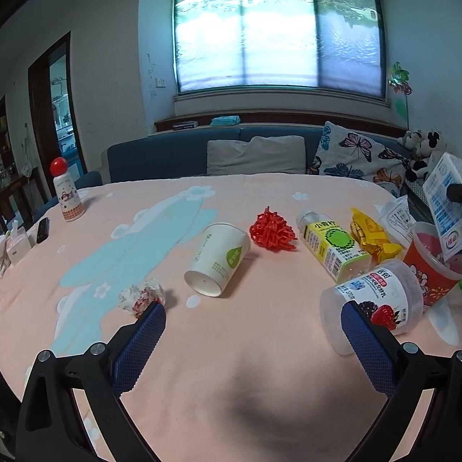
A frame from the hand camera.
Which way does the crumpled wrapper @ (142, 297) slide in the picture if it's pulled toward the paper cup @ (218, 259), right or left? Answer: right
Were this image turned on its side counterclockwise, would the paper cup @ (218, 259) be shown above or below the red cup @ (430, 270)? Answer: below
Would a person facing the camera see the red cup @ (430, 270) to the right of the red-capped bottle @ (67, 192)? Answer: no
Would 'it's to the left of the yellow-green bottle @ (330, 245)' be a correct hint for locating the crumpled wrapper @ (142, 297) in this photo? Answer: yes
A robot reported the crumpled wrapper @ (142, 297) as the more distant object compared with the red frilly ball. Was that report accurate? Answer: no
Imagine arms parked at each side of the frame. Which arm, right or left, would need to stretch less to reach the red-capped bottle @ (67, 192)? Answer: left
